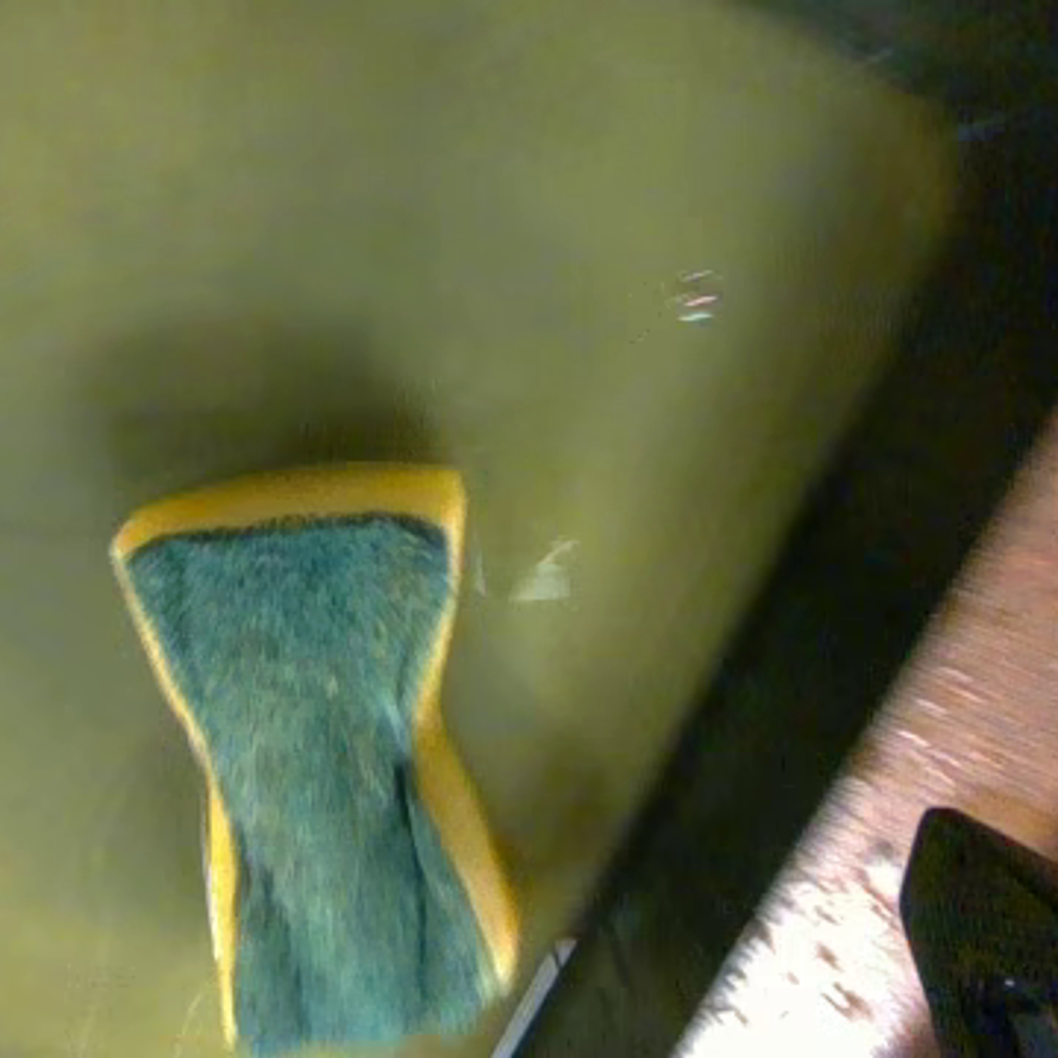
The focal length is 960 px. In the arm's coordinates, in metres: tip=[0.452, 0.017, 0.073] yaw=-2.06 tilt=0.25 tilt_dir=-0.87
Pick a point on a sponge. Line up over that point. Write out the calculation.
Sponge: at (286, 571)
Spot straight below the gripper: (405, 677)
Error right in the picture ≈ -0.017 m
Error up in the picture ≈ 0.018 m
Picture right, in the arm's axes = (cos(yaw), sin(yaw)) = (cos(-2.06), sin(-2.06)) = (-0.470, -0.883)
Picture up, in the arm's axes = (-sin(yaw), cos(yaw)) = (0.883, -0.470)
Move = error right * picture right + error up * picture up = -0.017 * (-0.470, -0.883) + 0.018 * (0.883, -0.470) = (0.024, 0.007) m
New position = tip + move = (0.452, 0.017) + (0.024, 0.007) = (0.476, 0.024) m
Length of the move = sqrt(0.024^2 + 0.007^2) = 0.025 m
Lined up to begin with (within 0.02 m)? 0.025 >= 0.02, so no
